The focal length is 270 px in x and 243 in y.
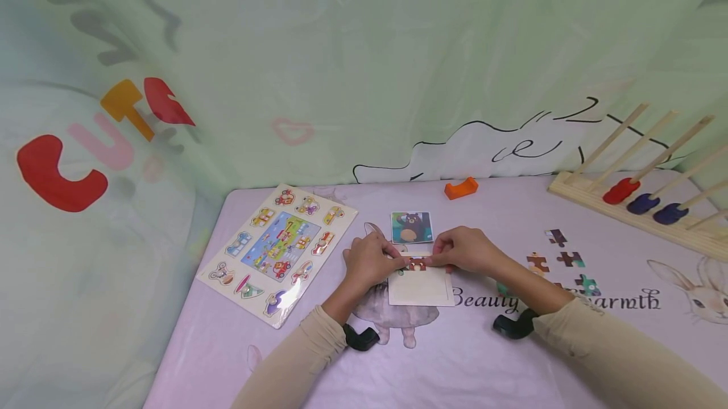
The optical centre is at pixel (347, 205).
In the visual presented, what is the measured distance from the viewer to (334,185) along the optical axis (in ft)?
2.17

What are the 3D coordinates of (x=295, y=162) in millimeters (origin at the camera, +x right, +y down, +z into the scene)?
(-116, -108, 610)

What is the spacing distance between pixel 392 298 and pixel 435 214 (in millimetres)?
213

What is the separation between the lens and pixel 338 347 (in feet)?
1.33

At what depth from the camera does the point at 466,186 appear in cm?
57.4

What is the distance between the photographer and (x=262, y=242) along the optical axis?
0.59 meters

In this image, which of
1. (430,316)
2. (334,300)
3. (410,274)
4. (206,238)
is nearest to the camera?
(334,300)

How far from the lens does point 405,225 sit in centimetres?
56.5

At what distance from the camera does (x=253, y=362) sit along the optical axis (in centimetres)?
45.5

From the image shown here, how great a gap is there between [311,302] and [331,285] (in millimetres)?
49

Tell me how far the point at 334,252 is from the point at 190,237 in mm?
302

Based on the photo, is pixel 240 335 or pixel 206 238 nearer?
pixel 240 335

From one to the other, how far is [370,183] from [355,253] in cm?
24.3

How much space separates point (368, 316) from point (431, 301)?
0.367 ft

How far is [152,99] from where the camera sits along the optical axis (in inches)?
17.98

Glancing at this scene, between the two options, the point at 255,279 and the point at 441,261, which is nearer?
the point at 441,261

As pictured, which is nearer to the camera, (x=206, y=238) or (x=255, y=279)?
(x=255, y=279)

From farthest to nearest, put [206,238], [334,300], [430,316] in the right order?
[206,238] > [430,316] > [334,300]

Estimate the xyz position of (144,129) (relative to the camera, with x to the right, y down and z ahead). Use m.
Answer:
(-0.337, -0.141, 0.452)

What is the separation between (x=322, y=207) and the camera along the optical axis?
0.61 m

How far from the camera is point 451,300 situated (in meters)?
0.46

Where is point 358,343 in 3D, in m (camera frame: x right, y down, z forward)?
(0.018, 0.237, 0.422)

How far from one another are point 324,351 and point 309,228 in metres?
0.27
